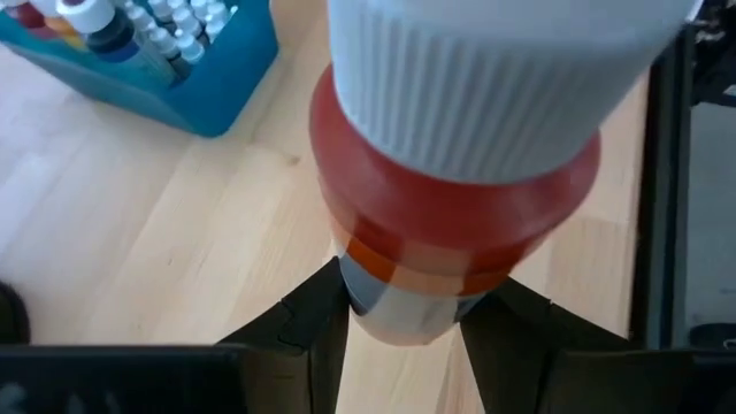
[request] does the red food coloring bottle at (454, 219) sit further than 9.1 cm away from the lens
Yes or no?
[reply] No.
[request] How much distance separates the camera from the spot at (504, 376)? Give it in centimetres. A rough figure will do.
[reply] 8 cm.
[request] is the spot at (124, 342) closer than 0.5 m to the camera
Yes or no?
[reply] Yes.
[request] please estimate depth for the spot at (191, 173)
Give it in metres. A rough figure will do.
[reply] 0.29 m.
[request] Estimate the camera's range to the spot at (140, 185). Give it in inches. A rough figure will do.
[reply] 12 in.
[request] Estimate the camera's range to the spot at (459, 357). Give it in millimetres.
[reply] 219 mm.
